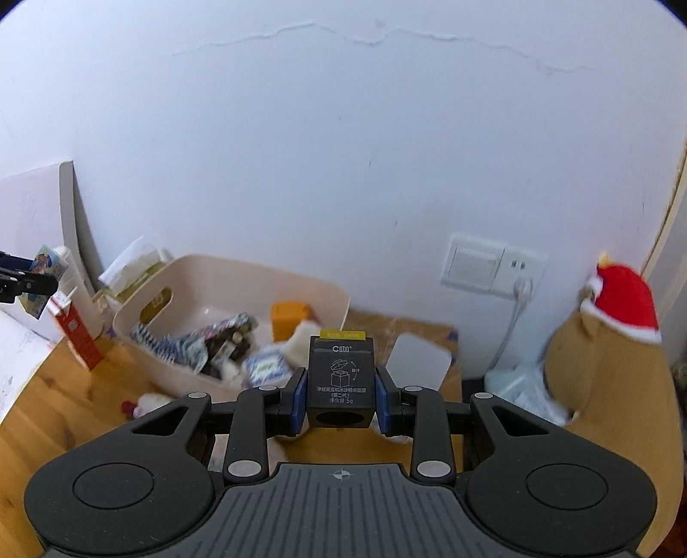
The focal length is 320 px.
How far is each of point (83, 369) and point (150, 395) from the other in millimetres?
224

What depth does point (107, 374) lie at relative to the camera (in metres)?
0.450

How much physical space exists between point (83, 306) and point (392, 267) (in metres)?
0.541

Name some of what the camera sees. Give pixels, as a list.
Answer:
- small black box [341, 382]

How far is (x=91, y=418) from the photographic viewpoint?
0.383m

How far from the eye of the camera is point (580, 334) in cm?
39.0

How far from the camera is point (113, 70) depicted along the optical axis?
14.64 inches

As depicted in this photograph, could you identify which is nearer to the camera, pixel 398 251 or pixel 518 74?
pixel 518 74

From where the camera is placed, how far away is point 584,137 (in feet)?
1.005

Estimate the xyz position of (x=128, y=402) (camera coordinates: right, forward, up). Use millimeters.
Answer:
(-296, 390, -139)

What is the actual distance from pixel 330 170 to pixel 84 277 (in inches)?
25.87

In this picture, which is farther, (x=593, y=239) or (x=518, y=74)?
(x=593, y=239)

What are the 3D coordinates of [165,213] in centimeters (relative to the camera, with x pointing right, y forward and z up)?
(-32.2, 55.1, 17.7)

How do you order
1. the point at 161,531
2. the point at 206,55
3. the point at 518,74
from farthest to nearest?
1. the point at 206,55
2. the point at 518,74
3. the point at 161,531

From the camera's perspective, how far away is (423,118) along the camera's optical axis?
0.364m

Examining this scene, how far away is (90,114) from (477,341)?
0.890 meters

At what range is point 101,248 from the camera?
657 millimetres

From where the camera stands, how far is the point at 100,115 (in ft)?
1.426
